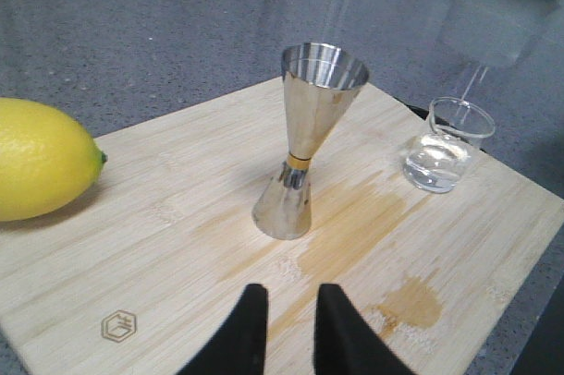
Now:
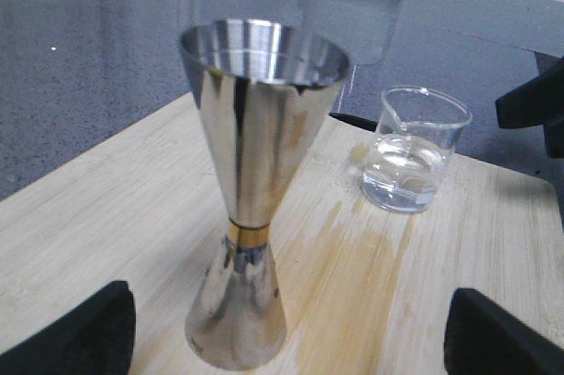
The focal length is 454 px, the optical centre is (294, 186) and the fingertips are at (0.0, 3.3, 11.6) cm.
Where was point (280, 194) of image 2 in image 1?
[317, 143]
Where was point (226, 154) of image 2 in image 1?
[292, 115]
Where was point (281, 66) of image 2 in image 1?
[335, 71]
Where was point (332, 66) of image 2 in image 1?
[360, 78]
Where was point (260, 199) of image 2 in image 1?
[305, 142]
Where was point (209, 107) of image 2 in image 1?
[287, 88]
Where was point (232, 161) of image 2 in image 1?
[294, 119]
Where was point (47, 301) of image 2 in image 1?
[186, 172]
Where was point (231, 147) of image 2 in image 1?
[295, 112]
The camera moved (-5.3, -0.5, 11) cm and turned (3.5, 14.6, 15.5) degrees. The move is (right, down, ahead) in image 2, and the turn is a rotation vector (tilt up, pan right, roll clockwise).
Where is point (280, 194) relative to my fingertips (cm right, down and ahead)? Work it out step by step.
In image 1: (317, 143)
Lens distortion: small
Without the rotation = (317, 143) rotated by (-3.5, -14.6, -15.5) degrees = (193, 181)
Parallax in x = 193 - 280 = -87 px
Pixels from centre = 193 - 294 = -101 px
Depth = (focal length * move right - pixels from centre * move ahead) / parallax = (454 * (-5.3) - (-101) * 11) / (-87) = (-2406.2 - (-1111)) / (-87) = -1295.2 / (-87) = 14.9 cm
Right of the camera = (x - centre x) * depth / focal length = (280 - 294) * 14.9 / 454 = -0.5 cm
Down from the camera = (y - centre y) * depth / focal length = (194 - 186) * 14.9 / 454 = 0.3 cm
From the fingertips = (right, down, depth) - fingertips = (-0.5, 0.3, 14.9) - (0.0, 3.3, 11.6) = (-0.5, -3.0, 3.3) cm
Between the fingers? no
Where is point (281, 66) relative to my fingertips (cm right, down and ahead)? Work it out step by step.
In image 1: (335, 71)
Lens distortion: small
Without the rotation = (335, 71) rotated by (-3.5, -14.6, -15.5) degrees = (191, 107)
Parallax in x = 191 - 281 = -90 px
Pixels from centre = 191 - 294 = -103 px
Depth = (focal length * move right - pixels from centre * move ahead) / parallax = (454 * (-5.3) - (-103) * 11) / (-90) = (-2406.2 - (-1133)) / (-90) = -1273.2 / (-90) = 14.1 cm
Right of the camera = (x - centre x) * depth / focal length = (281 - 294) * 14.1 / 454 = -0.4 cm
Down from the camera = (y - centre y) * depth / focal length = (66 - 186) * 14.1 / 454 = -3.7 cm
From the fingertips = (right, down, depth) - fingertips = (-0.4, -3.7, 14.1) - (0.0, 3.3, 11.6) = (-0.4, -7.0, 2.5) cm
Between the fingers? no
